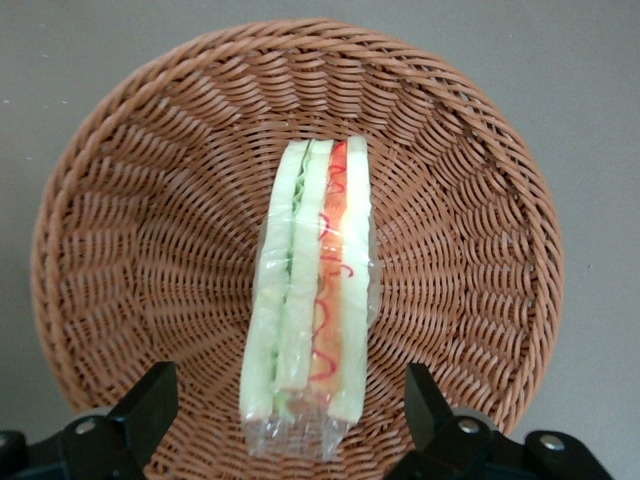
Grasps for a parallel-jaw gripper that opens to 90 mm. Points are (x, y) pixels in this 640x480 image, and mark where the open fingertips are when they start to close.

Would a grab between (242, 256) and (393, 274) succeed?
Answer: Yes

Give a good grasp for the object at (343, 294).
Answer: [[230, 281], [402, 288]]

